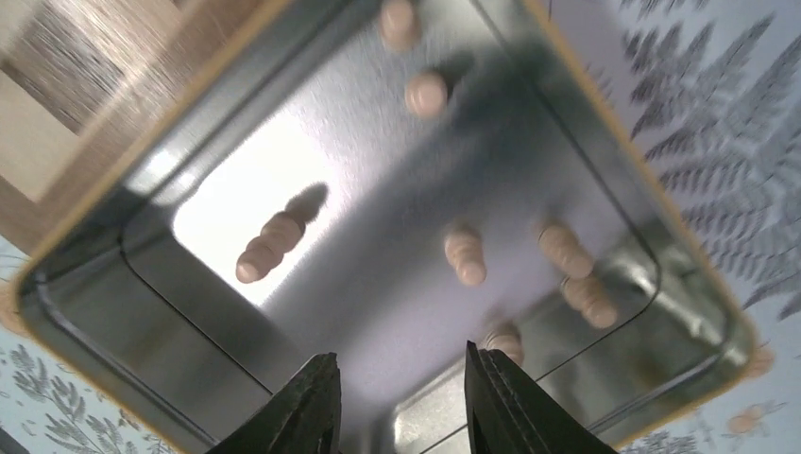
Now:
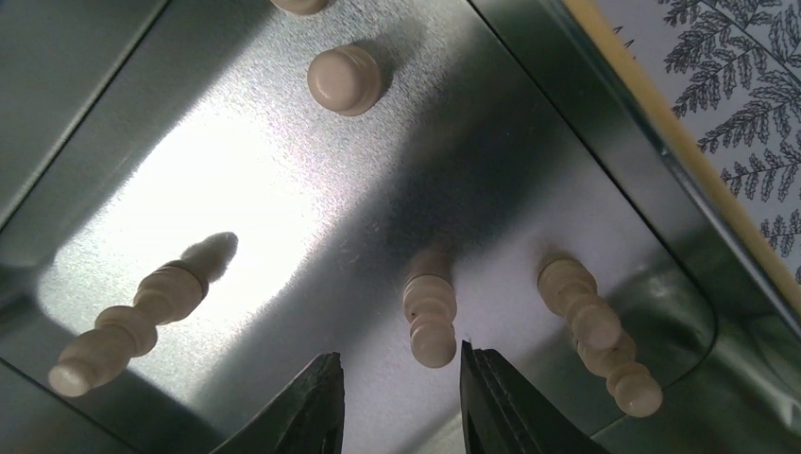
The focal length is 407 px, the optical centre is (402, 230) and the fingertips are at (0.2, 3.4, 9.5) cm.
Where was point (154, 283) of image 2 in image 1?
[276, 225]
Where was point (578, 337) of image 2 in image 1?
[565, 275]
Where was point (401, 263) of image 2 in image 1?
[447, 222]
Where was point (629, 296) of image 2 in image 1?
[604, 262]
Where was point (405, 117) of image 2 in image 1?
[459, 122]
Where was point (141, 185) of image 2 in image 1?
[252, 149]
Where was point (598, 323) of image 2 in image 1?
[577, 260]
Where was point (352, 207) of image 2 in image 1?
[415, 181]
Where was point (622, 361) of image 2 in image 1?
[594, 292]
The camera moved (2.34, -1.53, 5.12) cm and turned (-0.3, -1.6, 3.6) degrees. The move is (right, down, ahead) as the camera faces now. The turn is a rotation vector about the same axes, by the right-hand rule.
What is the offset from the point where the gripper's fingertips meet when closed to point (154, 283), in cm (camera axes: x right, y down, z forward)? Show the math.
Same point in image 1: (276, 225)
Lens distortion: small
With the camera's turn undone = (276, 225) rotated by (0.3, 1.6, -3.6) degrees = (288, 230)
Disparity in x = 288 - 154 = 134 px
Pixels from centre = 288 - 402 = -114 px
Depth = (focal length * move right - pixels from centre * move ahead) / disparity = (407 * 2.34 - (-114) * 5.12) / 134 = (952.38 - (-583.68)) / 134 = 1536.06 / 134 = 11.5 cm
Right of the camera = (x - centre x) * depth / focal length = (154 - 402) * 11.5 / 407 = -7.0 cm
Down from the camera = (y - centre y) * depth / focal length = (283 - 230) * 11.5 / 407 = 1.5 cm
Offset = (right, down, depth) - fingertips = (-7.0, 1.5, 11.5) - (0.2, 3.4, 9.5) = (-7.2, -1.9, 2.0) cm
Would closing now pinch that exact spot? no
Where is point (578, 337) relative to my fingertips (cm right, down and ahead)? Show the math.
Same point in image 1: (565, 275)
Lens distortion: small
With the camera's turn undone = (565, 275) rotated by (0.3, 1.6, -3.6) degrees = (581, 263)
Disparity in y = 263 - 337 = -74 px
Pixels from centre = 263 - 230 = 33 px
Depth = (focal length * move down - pixels from centre * move ahead) / disparity = (407 * (-1.53) - 33 * 5.12) / (-74) = (-622.71 - 168.96) / (-74) = -791.67 / (-74) = 10.7 cm
Right of the camera = (x - centre x) * depth / focal length = (578 - 402) * 10.7 / 407 = 4.6 cm
Down from the camera = (y - centre y) * depth / focal length = (337 - 230) * 10.7 / 407 = 2.8 cm
Offset = (right, down, depth) - fingertips = (4.6, 2.8, 10.7) - (0.2, 3.4, 9.5) = (4.4, -0.6, 1.2) cm
Would closing now pinch that exact spot? maybe
